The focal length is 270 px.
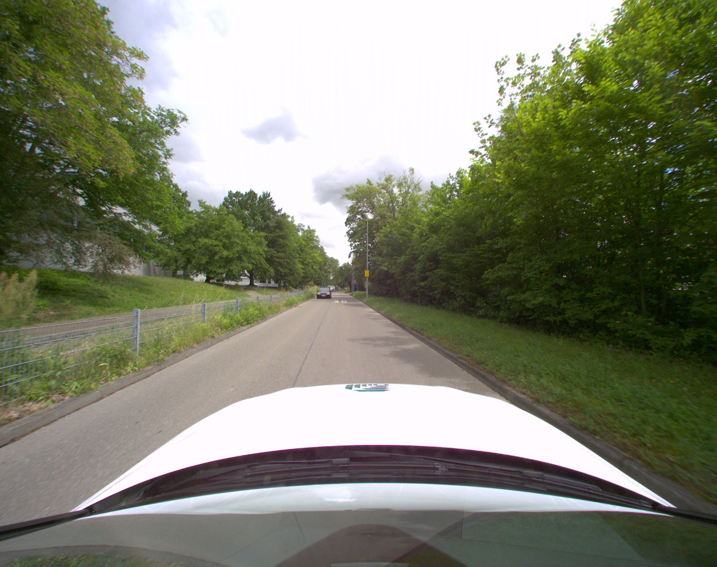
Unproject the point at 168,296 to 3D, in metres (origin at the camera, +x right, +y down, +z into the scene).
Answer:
(-13.36, 1.00, 18.38)

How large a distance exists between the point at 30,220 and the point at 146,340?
9.35 metres

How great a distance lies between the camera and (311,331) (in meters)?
9.12

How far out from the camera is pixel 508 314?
8959mm

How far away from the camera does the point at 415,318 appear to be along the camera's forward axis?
9.95 meters

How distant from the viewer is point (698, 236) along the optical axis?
372 centimetres

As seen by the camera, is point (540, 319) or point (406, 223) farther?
point (406, 223)

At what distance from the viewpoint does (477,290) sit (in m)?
12.1

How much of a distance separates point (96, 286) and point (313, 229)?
57475 millimetres

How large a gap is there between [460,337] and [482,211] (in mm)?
5637

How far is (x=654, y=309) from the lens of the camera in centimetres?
508

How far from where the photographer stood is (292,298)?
19.5 m

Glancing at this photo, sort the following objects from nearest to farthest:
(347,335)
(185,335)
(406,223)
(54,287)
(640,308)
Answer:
(640,308) → (185,335) → (347,335) → (54,287) → (406,223)

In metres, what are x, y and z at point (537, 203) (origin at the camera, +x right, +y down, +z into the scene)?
(3.61, -1.61, 5.56)

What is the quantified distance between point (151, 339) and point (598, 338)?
30.7ft

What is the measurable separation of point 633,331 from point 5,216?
1880cm

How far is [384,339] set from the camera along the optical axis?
742cm

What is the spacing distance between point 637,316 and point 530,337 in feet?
5.62

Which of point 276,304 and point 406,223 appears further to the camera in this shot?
point 406,223

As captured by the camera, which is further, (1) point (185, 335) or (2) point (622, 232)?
(1) point (185, 335)

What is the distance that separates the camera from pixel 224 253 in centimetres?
3337

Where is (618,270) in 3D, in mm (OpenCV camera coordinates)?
(5333, -226, 5618)

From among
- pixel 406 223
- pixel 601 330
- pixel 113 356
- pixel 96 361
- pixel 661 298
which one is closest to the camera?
pixel 96 361
